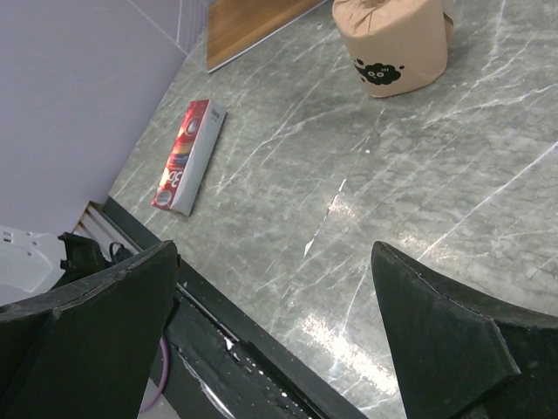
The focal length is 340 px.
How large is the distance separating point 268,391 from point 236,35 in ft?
1.966

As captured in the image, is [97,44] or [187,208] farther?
[97,44]

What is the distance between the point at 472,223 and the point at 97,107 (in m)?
0.701

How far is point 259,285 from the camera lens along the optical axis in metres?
0.446

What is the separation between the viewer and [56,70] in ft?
2.029

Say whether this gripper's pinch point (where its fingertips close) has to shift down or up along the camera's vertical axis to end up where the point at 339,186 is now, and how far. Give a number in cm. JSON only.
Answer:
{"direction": "up", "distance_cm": 4.5}

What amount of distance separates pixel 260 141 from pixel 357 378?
35.2 centimetres

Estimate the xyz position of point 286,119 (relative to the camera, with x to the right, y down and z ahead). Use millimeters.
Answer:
(1, -134, 520)

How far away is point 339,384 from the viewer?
353 millimetres

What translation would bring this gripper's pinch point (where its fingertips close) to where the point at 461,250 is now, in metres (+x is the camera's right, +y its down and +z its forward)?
(0.178, 0.023, 0.185)

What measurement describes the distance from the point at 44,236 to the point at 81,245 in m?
0.049

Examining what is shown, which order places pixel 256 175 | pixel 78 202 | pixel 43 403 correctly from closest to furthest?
pixel 43 403
pixel 256 175
pixel 78 202

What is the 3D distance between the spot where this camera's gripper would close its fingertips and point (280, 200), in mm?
327

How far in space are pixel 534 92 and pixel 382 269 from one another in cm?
33.6

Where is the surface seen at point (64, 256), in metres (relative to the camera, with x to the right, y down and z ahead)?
(-0.291, 0.063, 0.445)

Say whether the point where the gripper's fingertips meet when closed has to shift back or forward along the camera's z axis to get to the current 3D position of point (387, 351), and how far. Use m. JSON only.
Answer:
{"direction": "forward", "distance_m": 0.190}

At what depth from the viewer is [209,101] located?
568 mm

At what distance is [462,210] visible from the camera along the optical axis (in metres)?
0.345

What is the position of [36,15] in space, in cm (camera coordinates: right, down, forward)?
(-42.0, -32.4, 57.1)

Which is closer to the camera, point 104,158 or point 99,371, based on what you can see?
point 99,371

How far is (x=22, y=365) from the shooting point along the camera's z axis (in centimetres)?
6.3

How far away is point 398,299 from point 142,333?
0.086 m

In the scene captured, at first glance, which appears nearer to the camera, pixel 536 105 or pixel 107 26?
pixel 536 105

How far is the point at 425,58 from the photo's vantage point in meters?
0.377

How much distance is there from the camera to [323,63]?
0.519 meters

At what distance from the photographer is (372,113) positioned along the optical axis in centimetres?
44.1

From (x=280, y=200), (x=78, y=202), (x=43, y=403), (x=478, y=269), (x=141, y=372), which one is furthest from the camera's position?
(x=78, y=202)
